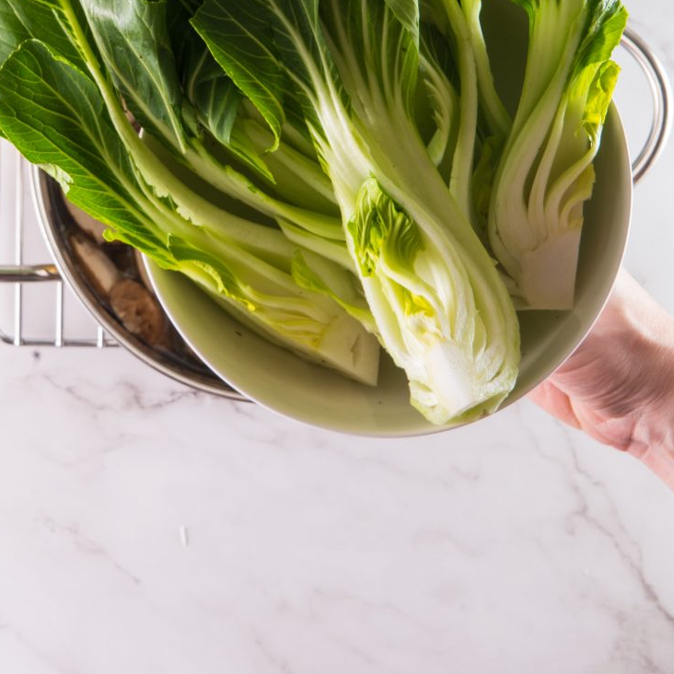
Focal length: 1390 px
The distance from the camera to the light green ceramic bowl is 23.1 inches.
